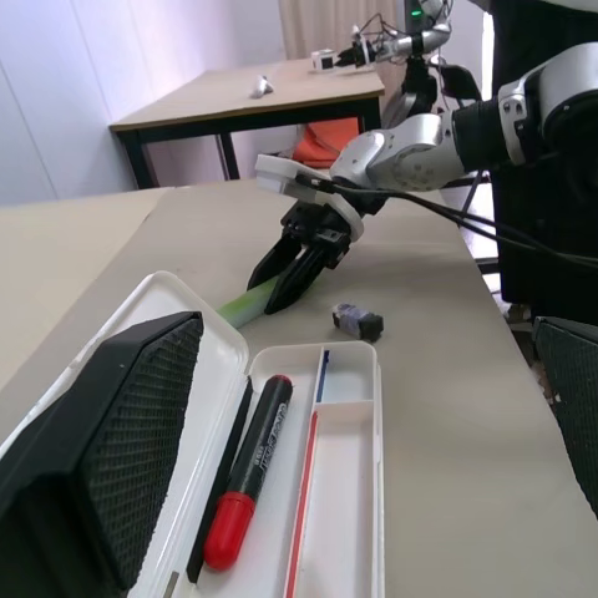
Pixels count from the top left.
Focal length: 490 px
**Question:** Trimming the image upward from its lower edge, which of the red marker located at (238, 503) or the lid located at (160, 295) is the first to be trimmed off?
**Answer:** the red marker

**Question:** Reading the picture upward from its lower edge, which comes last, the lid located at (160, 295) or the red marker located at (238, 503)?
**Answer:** the lid

